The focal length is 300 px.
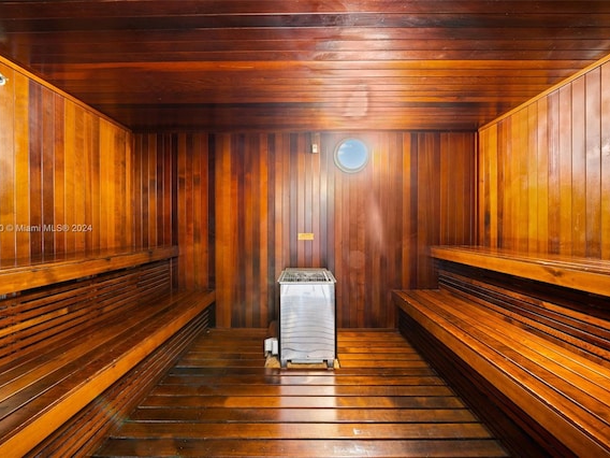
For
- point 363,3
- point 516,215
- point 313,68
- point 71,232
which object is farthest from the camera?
point 516,215

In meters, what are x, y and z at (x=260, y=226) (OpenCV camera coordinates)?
(-0.54, -0.03, 3.60)

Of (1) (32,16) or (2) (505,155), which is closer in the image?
(1) (32,16)

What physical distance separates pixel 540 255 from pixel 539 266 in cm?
75

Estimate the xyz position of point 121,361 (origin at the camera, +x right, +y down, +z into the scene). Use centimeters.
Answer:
(-108, 78, 174)

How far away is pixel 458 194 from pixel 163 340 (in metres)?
3.47

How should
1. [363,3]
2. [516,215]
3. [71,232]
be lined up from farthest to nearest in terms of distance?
[516,215] → [71,232] → [363,3]

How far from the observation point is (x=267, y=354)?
293 centimetres

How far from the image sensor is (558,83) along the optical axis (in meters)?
2.41

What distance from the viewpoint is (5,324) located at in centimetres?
158

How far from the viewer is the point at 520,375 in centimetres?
152

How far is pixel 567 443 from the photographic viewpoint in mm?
1197

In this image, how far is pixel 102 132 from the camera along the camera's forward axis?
3.00 metres

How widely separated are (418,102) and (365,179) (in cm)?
106

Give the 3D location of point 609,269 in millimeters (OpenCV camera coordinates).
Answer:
(1591, 211, 1604)

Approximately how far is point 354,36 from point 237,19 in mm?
682

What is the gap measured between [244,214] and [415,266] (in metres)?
2.15

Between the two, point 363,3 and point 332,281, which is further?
point 332,281

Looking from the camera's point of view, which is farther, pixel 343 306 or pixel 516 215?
pixel 343 306

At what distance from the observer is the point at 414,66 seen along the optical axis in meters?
2.13

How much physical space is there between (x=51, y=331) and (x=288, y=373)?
1.75 metres

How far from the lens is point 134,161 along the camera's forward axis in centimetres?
356

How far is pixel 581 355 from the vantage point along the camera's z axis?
68.4 inches
